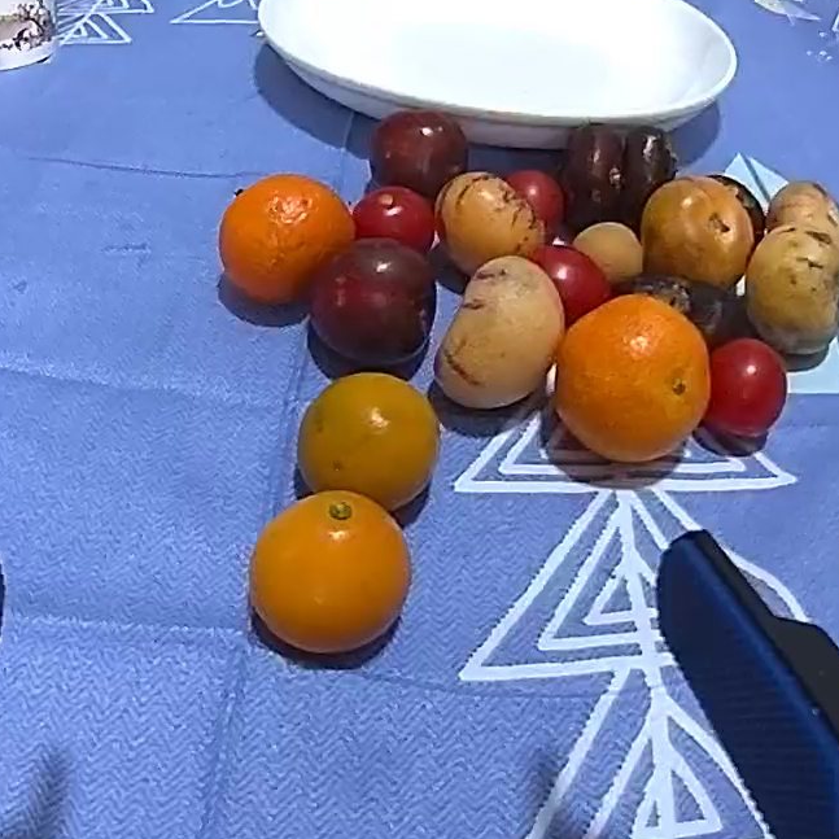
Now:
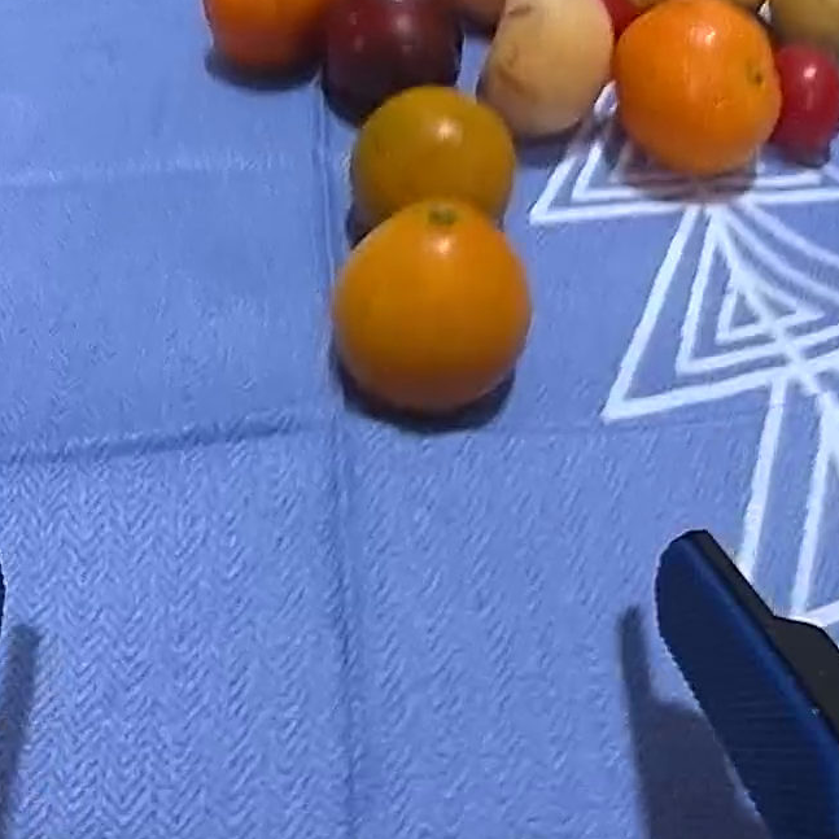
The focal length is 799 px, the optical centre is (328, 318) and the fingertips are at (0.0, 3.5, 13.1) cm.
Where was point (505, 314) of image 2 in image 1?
[385, 588]
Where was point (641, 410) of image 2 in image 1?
[491, 677]
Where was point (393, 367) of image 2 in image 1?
[287, 615]
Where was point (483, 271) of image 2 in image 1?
[368, 556]
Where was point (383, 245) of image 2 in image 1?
[290, 523]
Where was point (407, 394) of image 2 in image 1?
[296, 637]
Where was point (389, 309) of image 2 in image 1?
[288, 573]
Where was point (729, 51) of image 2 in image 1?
[658, 360]
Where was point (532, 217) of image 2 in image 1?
[456, 485]
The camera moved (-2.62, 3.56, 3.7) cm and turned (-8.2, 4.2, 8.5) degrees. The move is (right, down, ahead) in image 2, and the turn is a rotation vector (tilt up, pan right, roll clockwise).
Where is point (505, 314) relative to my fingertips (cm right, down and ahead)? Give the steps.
Same point in image 1: (385, 588)
Lens distortion: small
Corrected for the turn = (385, 588) rotated by (8.2, -4.2, -8.5) degrees = (355, 459)
Parallax in x = 355 - 505 = -150 px
Pixels from centre = 355 - 328 = 27 px
Depth = (focal length · move right - pixels from centre · move ahead) / parallax = (799 · (-2.62) - 27 · 3.7) / (-150) = (-2093.38 - 99.9) / (-150) = -2193.28 / (-150) = 14.6 cm
Right of the camera = (x - centre x) · depth / focal length = (505 - 328) · 14.6 / 799 = 3.2 cm
Down from the camera = (y - centre y) · depth / focal length = (314 - 318) · 14.6 / 799 = -0.1 cm
Offset = (right, down, depth) - fingertips = (3.2, -0.1, 14.6) - (0.0, 3.5, 13.1) = (3.2, -3.6, 1.5) cm
Would the fingertips close on that exact spot? no
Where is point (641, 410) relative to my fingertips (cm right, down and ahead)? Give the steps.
Same point in image 1: (491, 677)
Lens distortion: large, but it mostly cancels out here
Corrected for the turn = (491, 677) rotated by (8.2, -4.2, -8.5) degrees = (464, 522)
Parallax in x = 464 - 641 = -177 px
Pixels from centre = 464 - 328 = 136 px
Depth = (focal length · move right - pixels from centre · move ahead) / parallax = (799 · (-2.62) - 136 · 3.7) / (-177) = (-2093.38 - 503.2) / (-177) = -2596.58 / (-177) = 14.7 cm
Right of the camera ≈ 6.1 cm
Down from the camera ≈ 1.8 cm
Offset = (right, down, depth) - fingertips = (6.1, 1.8, 14.7) - (0.0, 3.5, 13.1) = (6.1, -1.7, 1.6) cm
Would the fingertips close on that exact spot? no
